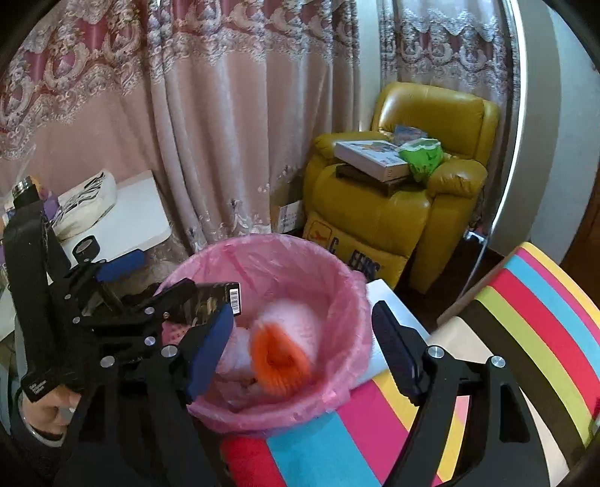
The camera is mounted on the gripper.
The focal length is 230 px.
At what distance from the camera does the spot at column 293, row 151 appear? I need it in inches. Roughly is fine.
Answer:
The camera is 51 inches from the spot at column 293, row 151.
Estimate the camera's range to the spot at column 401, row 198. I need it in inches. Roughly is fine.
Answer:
Roughly 35 inches from the viewpoint.
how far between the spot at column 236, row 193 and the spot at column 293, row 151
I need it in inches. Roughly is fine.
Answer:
approx 18 inches
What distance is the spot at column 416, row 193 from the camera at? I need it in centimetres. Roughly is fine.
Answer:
89 centimetres from the camera.
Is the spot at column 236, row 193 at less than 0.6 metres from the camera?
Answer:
no
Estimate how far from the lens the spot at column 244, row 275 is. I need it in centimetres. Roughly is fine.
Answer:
I'd say 34 centimetres.
